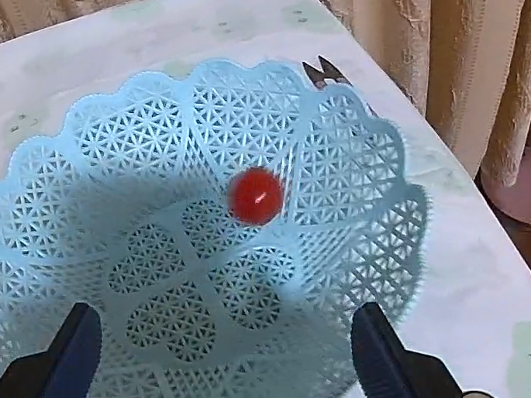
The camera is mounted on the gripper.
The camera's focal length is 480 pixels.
(1) Need depth of the basket from the camera.
Solution: I'd say 25.4cm.
(2) gripper aperture needed for the red fruit?
Solution: That'd be about 3.0cm.
(3) How far does the camera sit from the red fruit?
Solution: Maybe 23.9cm.
(4) What's the 3D distance the red fruit at [256, 196] to the basket at [42, 180]?
Solution: Around 11.9cm.
